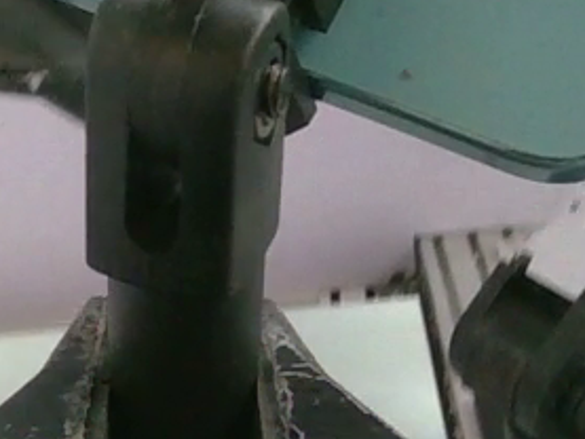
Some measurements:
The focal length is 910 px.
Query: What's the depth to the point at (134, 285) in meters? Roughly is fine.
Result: 0.10 metres
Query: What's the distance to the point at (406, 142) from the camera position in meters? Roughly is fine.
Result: 0.79 metres
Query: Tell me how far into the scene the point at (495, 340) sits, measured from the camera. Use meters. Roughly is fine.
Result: 0.47 metres
